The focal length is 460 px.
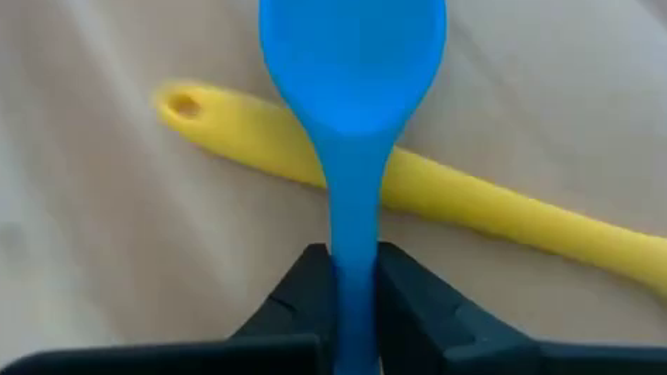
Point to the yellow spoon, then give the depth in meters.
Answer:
(528, 227), 0.107 meters

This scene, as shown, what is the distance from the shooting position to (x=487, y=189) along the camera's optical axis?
0.357 feet

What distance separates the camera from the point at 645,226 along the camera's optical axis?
0.110 m

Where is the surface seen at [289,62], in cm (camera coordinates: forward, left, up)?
(9.7, 0.9, 2.7)

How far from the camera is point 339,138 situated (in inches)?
3.79

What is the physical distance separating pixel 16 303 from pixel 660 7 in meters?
0.190

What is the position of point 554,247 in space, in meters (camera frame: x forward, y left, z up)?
(0.107, -0.051, -0.014)

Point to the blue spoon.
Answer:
(354, 33)

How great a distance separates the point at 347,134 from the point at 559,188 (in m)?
0.056

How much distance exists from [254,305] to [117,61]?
0.272 ft

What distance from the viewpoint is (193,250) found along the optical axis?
4.74 inches

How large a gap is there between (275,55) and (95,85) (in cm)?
6.9

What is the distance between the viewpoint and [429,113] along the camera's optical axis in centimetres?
12.1

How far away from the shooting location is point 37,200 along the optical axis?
128 mm

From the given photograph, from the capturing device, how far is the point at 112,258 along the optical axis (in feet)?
0.402

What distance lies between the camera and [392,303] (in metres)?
0.087

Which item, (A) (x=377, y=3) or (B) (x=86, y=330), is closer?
(A) (x=377, y=3)

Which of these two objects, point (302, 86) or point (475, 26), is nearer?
point (302, 86)
